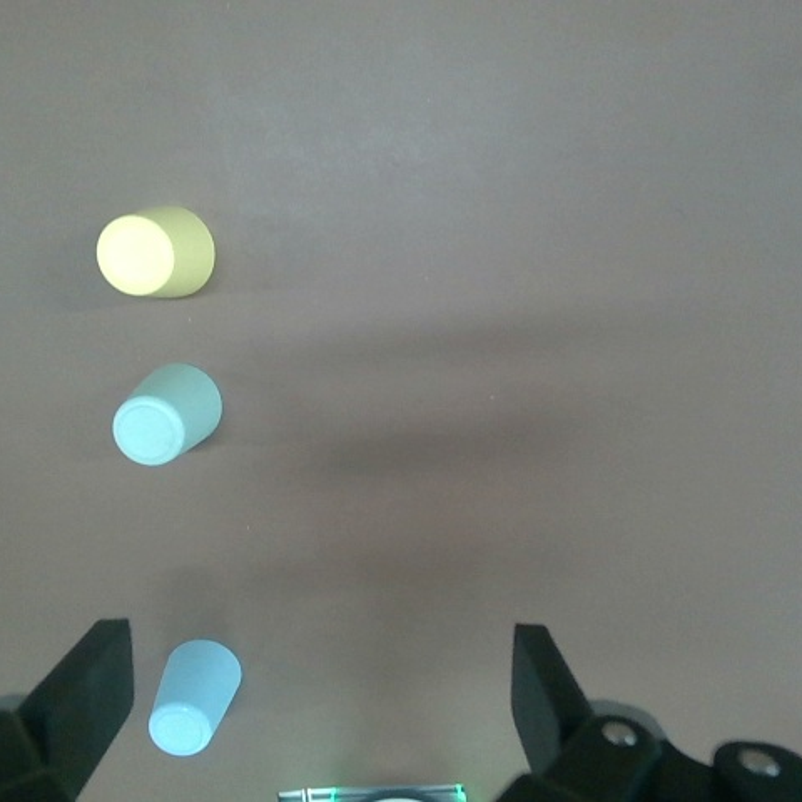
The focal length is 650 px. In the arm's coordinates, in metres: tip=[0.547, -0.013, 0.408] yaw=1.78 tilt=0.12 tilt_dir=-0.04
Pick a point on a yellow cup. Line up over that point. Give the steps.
Yellow cup: at (154, 251)
Going straight down, the gripper lands at: (367, 364)
Error right in the picture ≈ -0.149 m
Error up in the picture ≈ 0.098 m
Picture right, in the arm's axes = (cos(yaw), sin(yaw)) = (cos(1.78), sin(1.78)) = (-0.208, 0.978)
Picture up, in the arm's axes = (-sin(yaw), cos(yaw)) = (-0.978, -0.208)
Move = error right * picture right + error up * picture up = -0.149 * (-0.208, 0.978) + 0.098 * (-0.978, -0.208) = (-0.065, -0.166) m
Goal = tip + move = (0.547, -0.013) + (-0.065, -0.166) = (0.482, -0.179) m
Distance to move = sqrt((-0.065)^2 + (-0.166)^2) = 0.178 m
Lined up before the move (within 0.02 m)? 0.178 >= 0.02, so no
